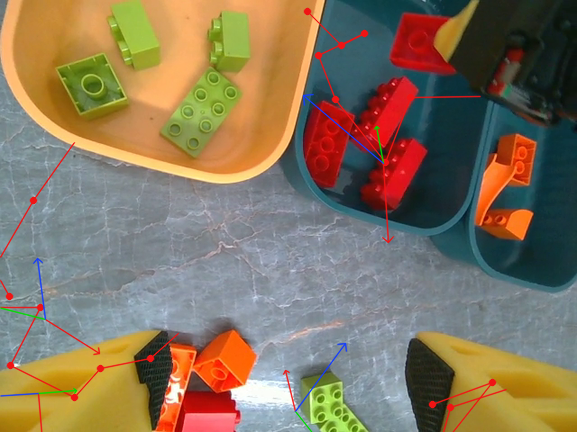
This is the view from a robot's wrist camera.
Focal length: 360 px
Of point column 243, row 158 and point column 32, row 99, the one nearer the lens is point column 32, row 99.
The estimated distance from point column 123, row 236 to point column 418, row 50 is 249 millimetres.
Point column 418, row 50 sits 244 millimetres from the camera.
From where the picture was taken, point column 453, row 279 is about 373 millimetres away.
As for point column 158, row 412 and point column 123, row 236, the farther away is point column 123, row 236.
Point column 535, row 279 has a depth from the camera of 343 millimetres.
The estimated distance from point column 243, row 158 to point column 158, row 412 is 205 millimetres.
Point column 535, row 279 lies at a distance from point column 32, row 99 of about 428 millimetres.
